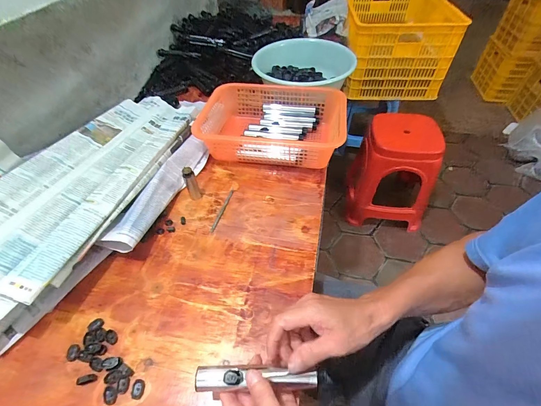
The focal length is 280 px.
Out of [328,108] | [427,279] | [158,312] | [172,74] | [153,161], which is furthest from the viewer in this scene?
[172,74]

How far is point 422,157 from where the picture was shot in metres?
1.019

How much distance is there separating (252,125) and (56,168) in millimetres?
429

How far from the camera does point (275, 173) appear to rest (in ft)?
2.099

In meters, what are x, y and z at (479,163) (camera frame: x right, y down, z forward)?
(1.104, -0.207, 1.468)

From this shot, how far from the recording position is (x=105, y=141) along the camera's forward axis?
0.611 meters

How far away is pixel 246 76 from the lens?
86.5 centimetres

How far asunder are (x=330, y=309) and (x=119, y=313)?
1.091 ft

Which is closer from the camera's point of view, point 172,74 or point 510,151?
point 172,74

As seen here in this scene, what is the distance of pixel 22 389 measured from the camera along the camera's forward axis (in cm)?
37.6

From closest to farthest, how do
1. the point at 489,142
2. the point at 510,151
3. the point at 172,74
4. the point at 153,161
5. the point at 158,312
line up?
the point at 158,312, the point at 153,161, the point at 172,74, the point at 510,151, the point at 489,142

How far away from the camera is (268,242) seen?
51.7 centimetres

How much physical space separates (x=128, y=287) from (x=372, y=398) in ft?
1.417

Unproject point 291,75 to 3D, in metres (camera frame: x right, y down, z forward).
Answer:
(0.066, -0.406, 0.886)

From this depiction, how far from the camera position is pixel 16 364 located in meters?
0.397

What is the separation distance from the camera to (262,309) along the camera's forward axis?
436 mm

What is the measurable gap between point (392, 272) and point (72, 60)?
1.259 m

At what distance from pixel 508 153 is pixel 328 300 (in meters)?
1.649

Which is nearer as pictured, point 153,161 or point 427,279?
point 427,279

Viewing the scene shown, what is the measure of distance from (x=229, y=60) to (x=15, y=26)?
50.8 centimetres

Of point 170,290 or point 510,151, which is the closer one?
point 170,290

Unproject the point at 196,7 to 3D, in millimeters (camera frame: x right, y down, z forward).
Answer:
(-285, -752, 1066)

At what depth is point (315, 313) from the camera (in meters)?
0.324
